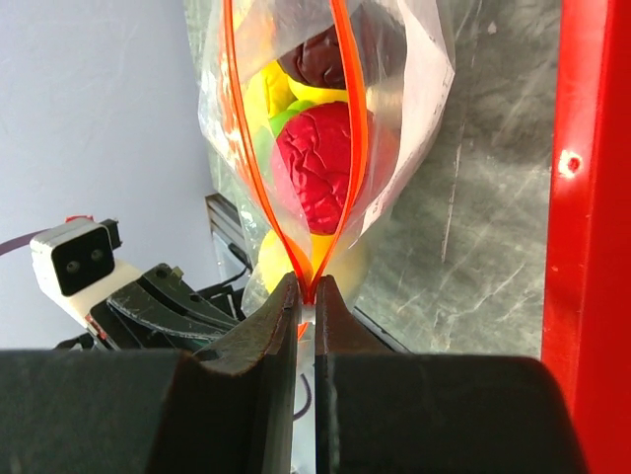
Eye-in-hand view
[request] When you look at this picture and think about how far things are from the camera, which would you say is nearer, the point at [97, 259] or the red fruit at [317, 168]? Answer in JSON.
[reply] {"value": "red fruit at [317, 168]"}
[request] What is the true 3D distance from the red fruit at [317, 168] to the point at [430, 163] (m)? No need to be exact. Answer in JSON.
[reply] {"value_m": 0.11}
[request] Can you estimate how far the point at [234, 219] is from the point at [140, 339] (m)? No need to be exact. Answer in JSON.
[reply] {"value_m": 0.40}
